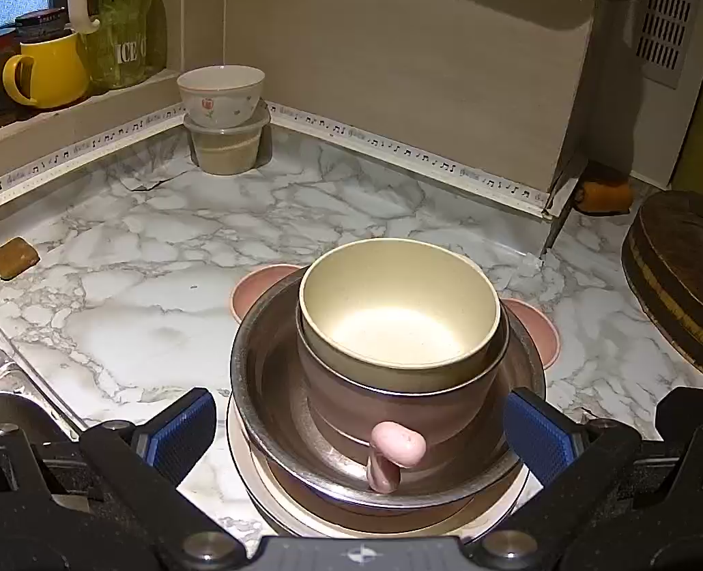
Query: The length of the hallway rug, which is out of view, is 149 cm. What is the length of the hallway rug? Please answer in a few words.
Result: 149 cm
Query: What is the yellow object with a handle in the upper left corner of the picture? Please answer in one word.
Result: Mug
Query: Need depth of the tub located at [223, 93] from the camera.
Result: 54.8 cm
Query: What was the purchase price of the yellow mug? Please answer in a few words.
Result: The photo cannot show that.
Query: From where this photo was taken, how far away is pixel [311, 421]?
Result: 30.3 cm
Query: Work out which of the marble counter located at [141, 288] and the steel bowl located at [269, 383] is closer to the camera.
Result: the steel bowl
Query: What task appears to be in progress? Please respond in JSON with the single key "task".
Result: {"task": "stacking or unstacking bowls"}
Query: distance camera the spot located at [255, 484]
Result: 27.7 cm
